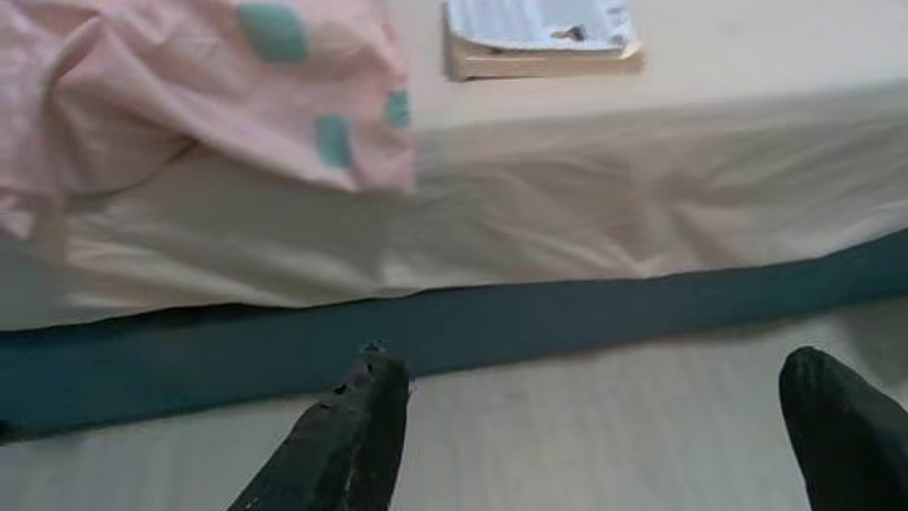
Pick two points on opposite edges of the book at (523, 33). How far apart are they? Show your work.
Physical size: about 19.4 cm
Edges: (446, 36), (634, 31)
Size in the image = sqrt((634 - 446)^2 + (36 - 31)^2) = 188 px
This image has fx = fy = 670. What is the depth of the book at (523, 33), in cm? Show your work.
Distance = focal length * physical size / size in the image = 670 * 19.4 / 188 = 69.1 cm
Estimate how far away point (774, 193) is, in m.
0.759
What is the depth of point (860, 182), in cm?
77.1
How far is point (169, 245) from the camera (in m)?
0.641
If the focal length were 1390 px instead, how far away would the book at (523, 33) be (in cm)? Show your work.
Distance = focal length * physical size / size in the image = 1390 * 19.4 / 188 = 143.4 cm
